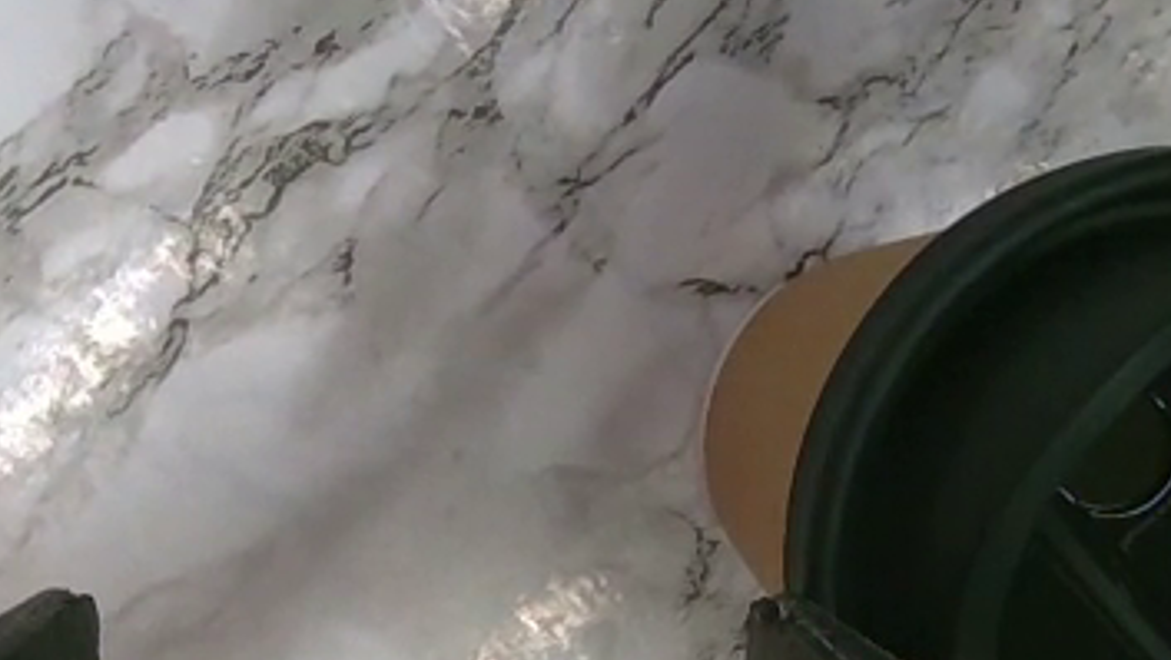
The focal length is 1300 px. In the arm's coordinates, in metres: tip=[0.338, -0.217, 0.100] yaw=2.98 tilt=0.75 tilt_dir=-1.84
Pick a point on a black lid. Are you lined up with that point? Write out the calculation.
Black lid: at (1162, 462)
Going straight down, the gripper lands at: (392, 499)
Gap right in the image ≈ 0.077 m
Gap up in the image ≈ 0.020 m
Image right, in the arm's axes = (cos(yaw), sin(yaw)) = (cos(2.98), sin(2.98)) = (-0.987, 0.161)
Image up, in the arm's axes = (-sin(yaw), cos(yaw)) = (-0.161, -0.987)
Move = gap right · image right + gap up · image up = 0.077 · (-0.987, 0.161) + 0.020 · (-0.161, -0.987) = (-0.079, -0.007) m
Goal = tip + move = (0.338, -0.217) + (-0.079, -0.007) = (0.259, -0.224) m
Length of the move = √((-0.079)² + (-0.007)²) = 0.079 m
Lined up (within 0.02 m)? 0.079 ≥ 0.02, so no
